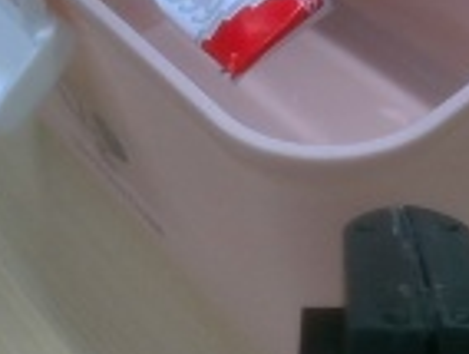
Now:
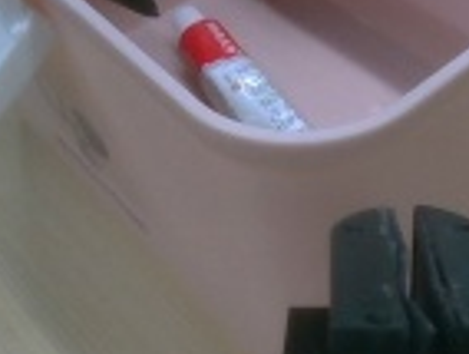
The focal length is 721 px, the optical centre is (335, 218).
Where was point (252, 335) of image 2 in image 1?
[266, 338]
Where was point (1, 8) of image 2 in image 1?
[25, 14]
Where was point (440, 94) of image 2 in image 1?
[468, 108]
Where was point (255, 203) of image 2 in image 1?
[280, 214]
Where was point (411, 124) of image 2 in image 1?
[437, 138]
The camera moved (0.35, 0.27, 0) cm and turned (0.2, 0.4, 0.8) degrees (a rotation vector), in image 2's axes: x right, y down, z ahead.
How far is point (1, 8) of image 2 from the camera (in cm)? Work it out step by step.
Match in image 1: (25, 14)
Lens distortion: small
With the camera's turn undone = (25, 14) rotated by (-0.2, -0.4, -0.8) degrees = (17, 20)
Parallax in x = 17 - 1 = 16 px
Pixels from centre = 17 - 335 = -318 px
Depth = (focal length × move right - pixels from centre × move ahead) / parallax = (721 × 0.35 - (-318) × 0) / 16 = (252.35 - 0) / 16 = 252.35 / 16 = 15.8 cm
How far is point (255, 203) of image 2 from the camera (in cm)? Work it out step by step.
Match in image 1: (280, 214)
Lens distortion: small
With the camera's turn undone = (280, 214) rotated by (-0.2, -0.4, -0.8) degrees = (275, 217)
Parallax in x = 275 - 255 = 20 px
Pixels from centre = 275 - 335 = -60 px
Depth = (focal length × move right - pixels from centre × move ahead) / parallax = (721 × 0.35 - (-60) × 0) / 20 = (252.35 - 0) / 20 = 252.35 / 20 = 12.6 cm
